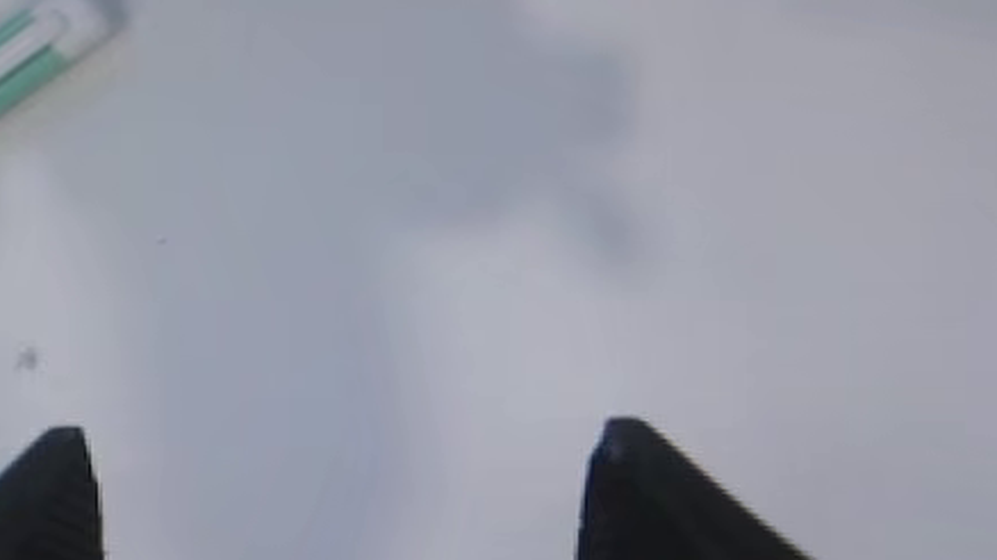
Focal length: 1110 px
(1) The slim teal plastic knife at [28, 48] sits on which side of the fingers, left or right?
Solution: Left
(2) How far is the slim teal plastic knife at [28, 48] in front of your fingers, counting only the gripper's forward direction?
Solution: 15.5 centimeters
